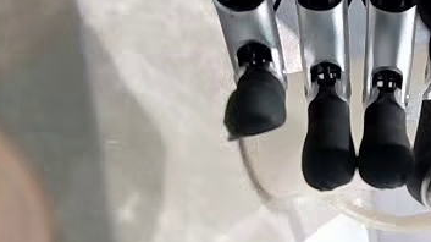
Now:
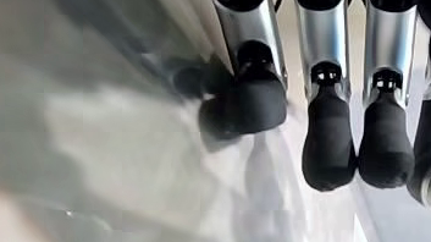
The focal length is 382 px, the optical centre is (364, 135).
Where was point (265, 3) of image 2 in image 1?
on the gripper
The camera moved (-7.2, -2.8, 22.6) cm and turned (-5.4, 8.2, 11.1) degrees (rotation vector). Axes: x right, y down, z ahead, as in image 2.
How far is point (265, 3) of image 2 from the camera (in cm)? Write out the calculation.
Same point in image 1: it moves with the camera, so can't triangulate
Estimated depth ≈ 11.8 cm
